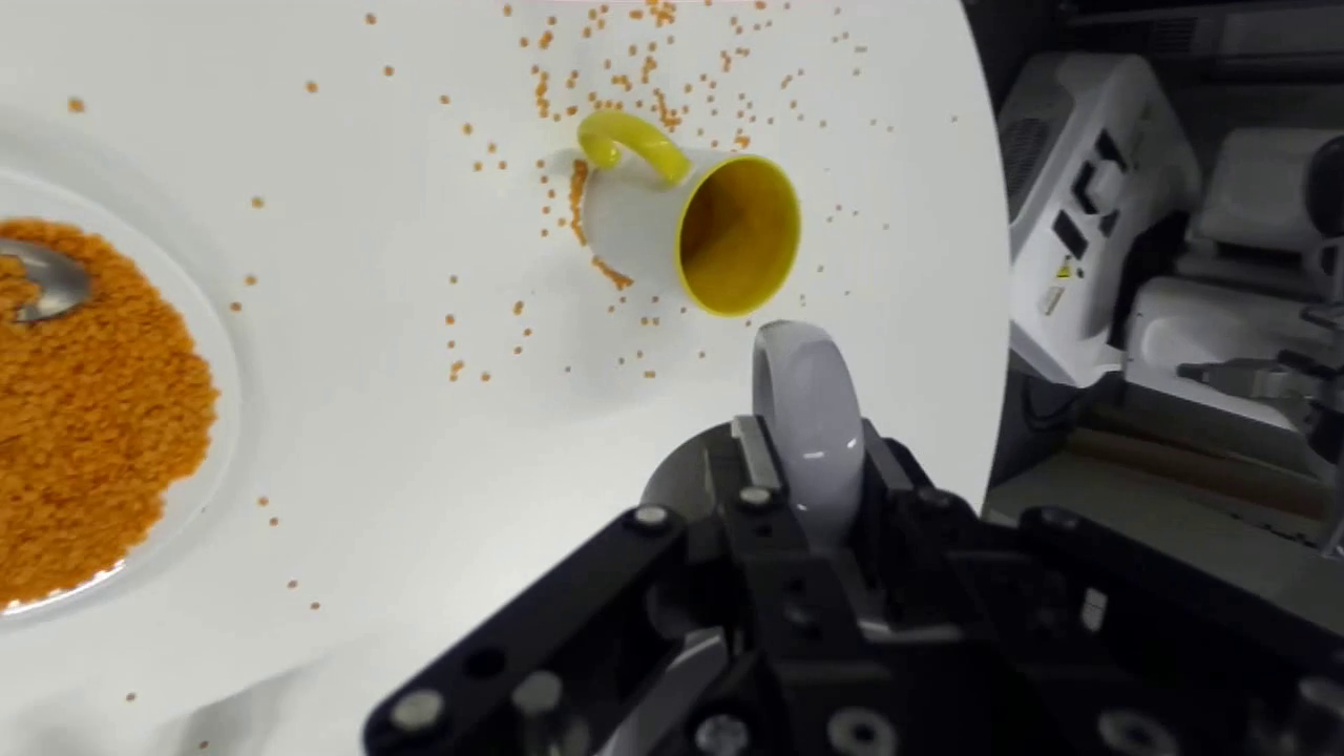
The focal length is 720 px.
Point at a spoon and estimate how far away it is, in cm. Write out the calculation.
Position in the image: (49, 280)
Opposite edges: (39, 245), (58, 315)
Size in pixels = √((58 - 39)² + (315 - 245)²) = 73 px
Actual size ≈ 2.7 cm
Distance = focal length × actual size / size in pixels = 720 × 2.7 / 73 = 26.6 cm
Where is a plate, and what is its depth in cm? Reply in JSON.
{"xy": [218, 341], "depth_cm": 31.6}
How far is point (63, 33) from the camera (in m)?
0.268
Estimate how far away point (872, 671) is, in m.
0.079
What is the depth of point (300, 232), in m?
0.332
